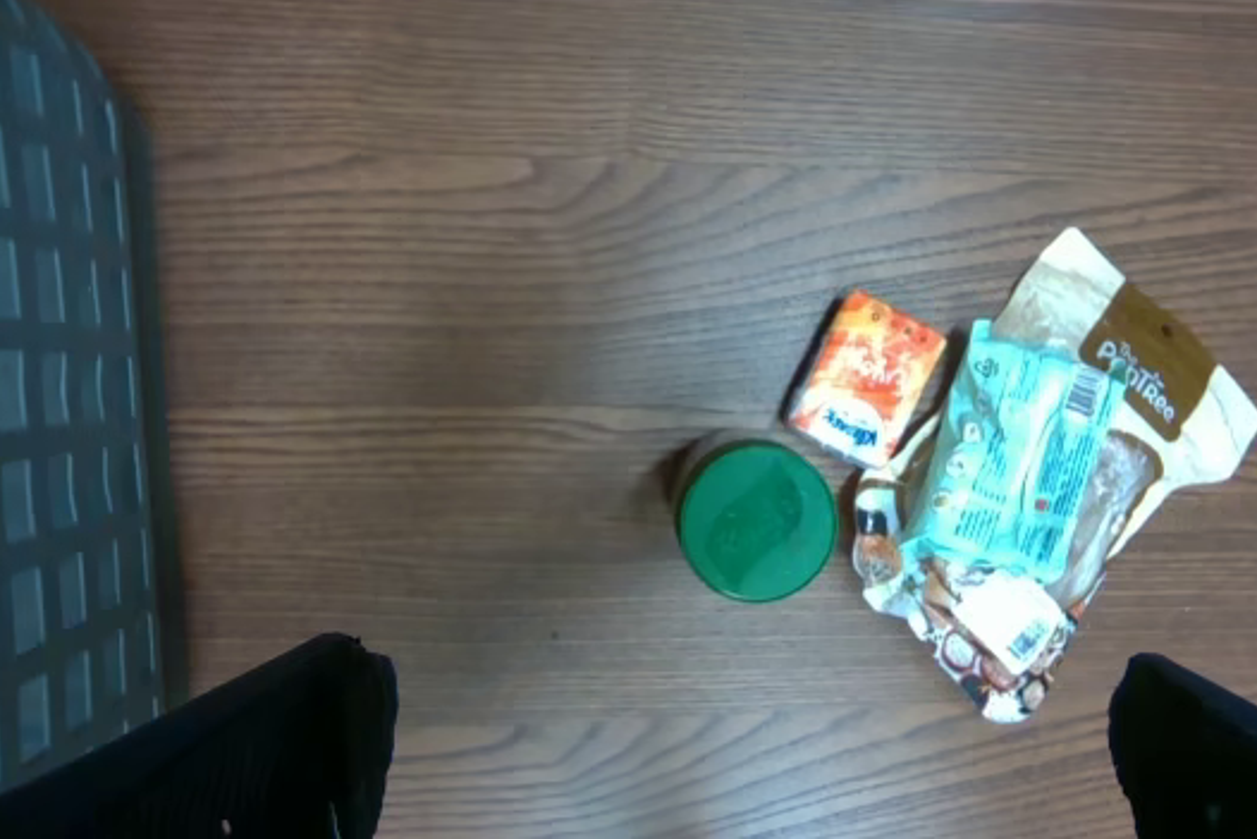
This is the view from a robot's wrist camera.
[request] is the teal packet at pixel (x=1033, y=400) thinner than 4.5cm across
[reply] no
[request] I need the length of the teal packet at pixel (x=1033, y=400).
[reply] ~109mm
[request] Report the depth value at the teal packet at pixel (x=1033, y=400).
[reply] ~372mm
